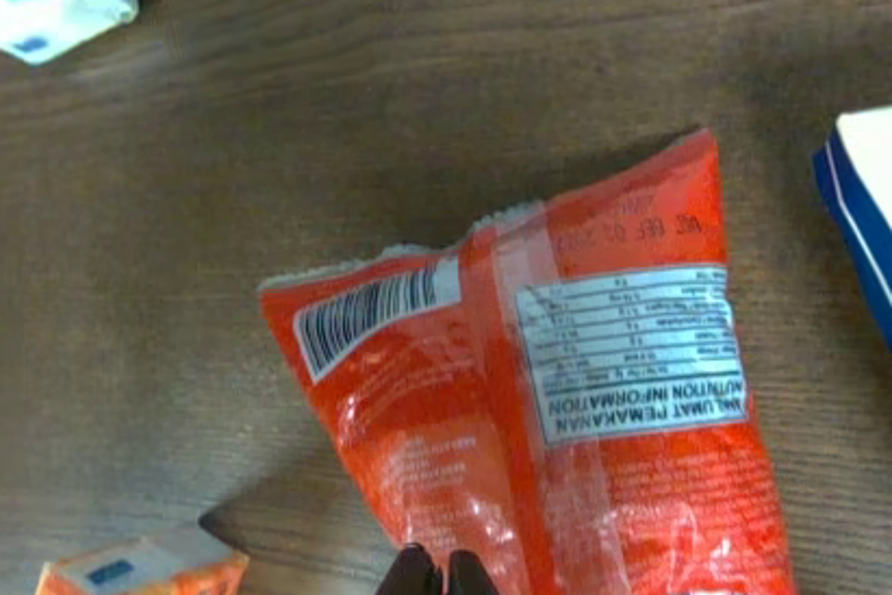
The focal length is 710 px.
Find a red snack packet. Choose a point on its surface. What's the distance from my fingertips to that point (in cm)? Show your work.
Where the fingertips would meet: at (432, 584), depth ≈ 9.5 cm
Red snack packet: at (515, 361), depth ≈ 13.3 cm
Forward = object depth − fingertip depth = 13.3 − 9.5 = 3.8 cm
Right of the fingertips ≈ 1.5 cm
Down from the fingertips ≈ -2.8 cm
Distance = √(forward² + right² + down²) = √(3.8² + 1.5² + (-2.8)²) = 5.0 cm
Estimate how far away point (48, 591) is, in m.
0.17
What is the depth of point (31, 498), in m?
0.26
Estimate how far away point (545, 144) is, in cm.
17.6
